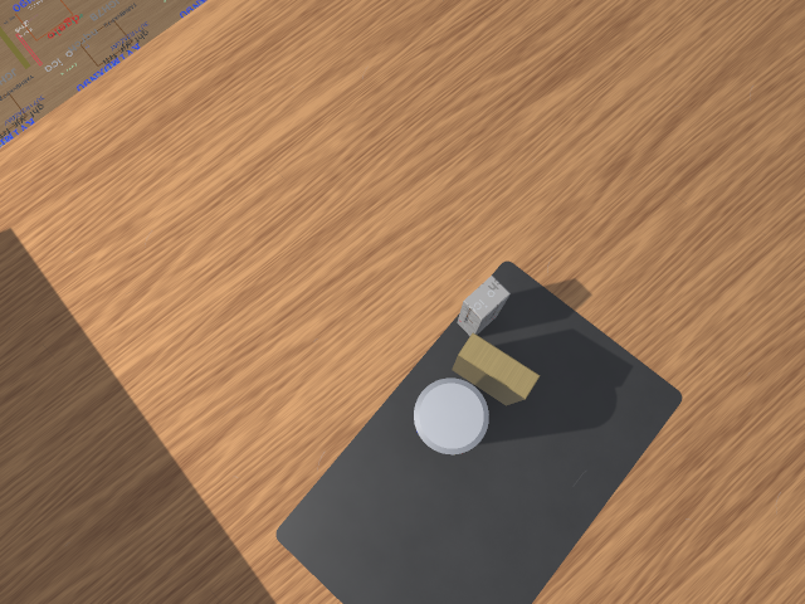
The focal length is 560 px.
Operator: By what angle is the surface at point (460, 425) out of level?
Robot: Around 0°.
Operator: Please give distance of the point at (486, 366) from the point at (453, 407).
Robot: Around 2.0 inches.
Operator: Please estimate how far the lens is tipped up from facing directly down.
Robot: Around 13°.
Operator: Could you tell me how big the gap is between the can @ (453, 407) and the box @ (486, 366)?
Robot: Around 0.6 inches.
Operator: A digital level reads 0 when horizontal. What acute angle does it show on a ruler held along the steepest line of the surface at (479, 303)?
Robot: Around 1°.
